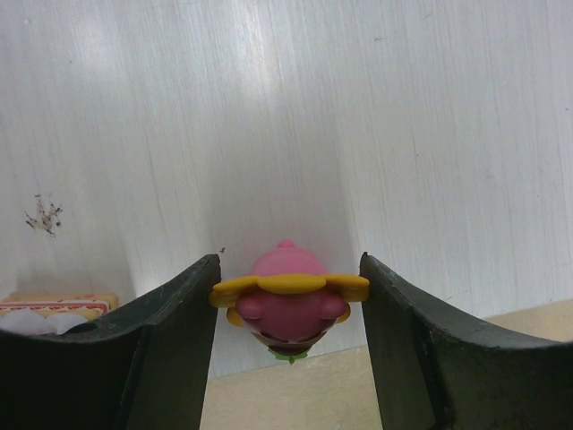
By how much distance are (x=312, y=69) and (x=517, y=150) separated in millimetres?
110

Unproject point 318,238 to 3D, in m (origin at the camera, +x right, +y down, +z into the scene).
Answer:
(0.012, 0.009, 0.168)

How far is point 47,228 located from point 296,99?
0.13 meters

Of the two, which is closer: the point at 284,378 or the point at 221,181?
the point at 221,181

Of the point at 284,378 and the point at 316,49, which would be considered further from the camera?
the point at 284,378

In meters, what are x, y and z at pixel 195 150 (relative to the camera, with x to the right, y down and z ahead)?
(-0.044, -0.032, 0.159)

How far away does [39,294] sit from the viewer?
0.16m

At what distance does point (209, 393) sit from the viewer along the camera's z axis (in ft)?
0.77

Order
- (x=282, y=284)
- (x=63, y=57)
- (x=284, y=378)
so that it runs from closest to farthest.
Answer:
(x=282, y=284)
(x=63, y=57)
(x=284, y=378)

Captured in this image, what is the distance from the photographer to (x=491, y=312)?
0.594 ft

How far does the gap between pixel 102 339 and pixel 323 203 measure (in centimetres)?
11.9

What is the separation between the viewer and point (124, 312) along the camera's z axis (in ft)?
0.28

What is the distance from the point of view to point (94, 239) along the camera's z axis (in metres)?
0.16

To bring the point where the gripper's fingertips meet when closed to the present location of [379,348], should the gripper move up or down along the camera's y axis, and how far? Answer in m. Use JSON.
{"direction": "down", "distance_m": 0.025}

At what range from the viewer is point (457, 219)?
6.87 inches

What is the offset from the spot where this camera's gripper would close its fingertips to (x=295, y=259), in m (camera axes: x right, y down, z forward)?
(0.002, -0.001, 0.002)

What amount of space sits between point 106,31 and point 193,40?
1.45 inches

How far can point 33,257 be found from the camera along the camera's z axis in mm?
155

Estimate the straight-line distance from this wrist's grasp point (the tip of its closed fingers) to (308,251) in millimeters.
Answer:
18

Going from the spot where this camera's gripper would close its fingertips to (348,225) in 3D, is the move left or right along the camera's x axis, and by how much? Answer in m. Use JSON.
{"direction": "right", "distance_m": 0.028}

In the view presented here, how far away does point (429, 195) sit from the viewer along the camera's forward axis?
172 millimetres

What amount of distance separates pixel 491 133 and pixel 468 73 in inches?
1.23

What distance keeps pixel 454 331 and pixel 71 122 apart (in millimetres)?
166

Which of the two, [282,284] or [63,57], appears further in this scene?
[63,57]

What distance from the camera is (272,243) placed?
16.6 cm

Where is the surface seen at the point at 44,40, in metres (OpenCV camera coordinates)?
(-0.106, -0.076, 0.148)

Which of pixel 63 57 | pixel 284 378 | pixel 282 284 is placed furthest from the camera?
pixel 284 378
